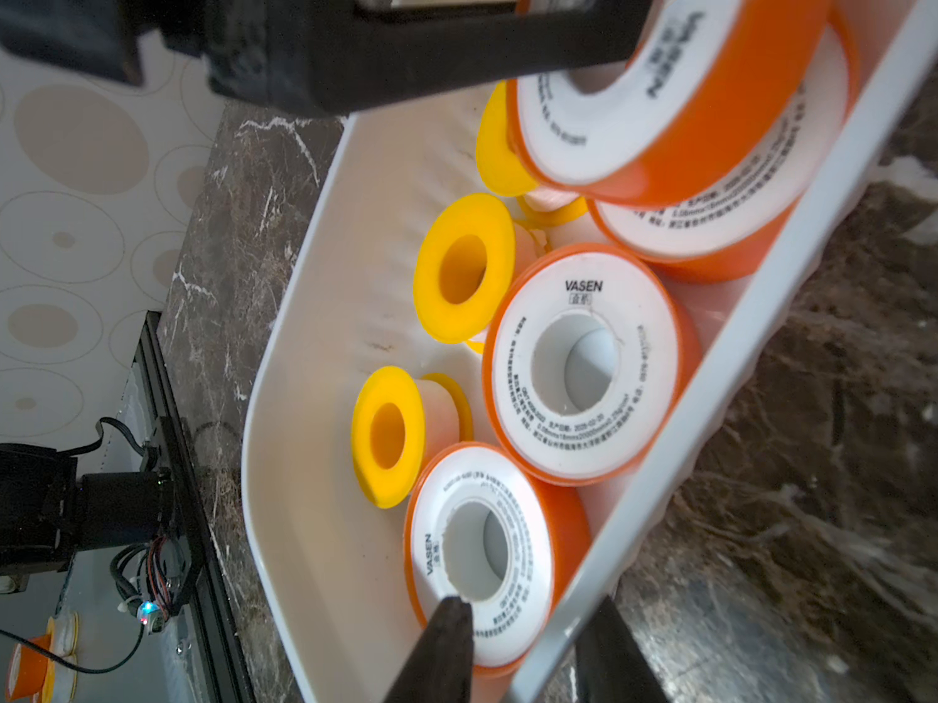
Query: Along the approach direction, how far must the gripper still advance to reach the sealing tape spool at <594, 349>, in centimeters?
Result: 7 cm
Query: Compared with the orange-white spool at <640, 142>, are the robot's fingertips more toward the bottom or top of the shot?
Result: bottom
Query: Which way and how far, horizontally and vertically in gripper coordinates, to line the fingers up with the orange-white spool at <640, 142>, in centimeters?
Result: 2 cm right; 9 cm up
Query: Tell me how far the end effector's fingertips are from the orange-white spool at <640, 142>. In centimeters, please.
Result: 10 cm
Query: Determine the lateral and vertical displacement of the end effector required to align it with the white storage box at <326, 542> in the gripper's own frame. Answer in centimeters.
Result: 8 cm left; 5 cm down
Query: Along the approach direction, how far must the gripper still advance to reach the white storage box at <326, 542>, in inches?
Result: 3 in
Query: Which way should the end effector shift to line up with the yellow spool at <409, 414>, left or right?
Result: left
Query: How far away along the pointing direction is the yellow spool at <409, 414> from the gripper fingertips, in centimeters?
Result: 9 cm
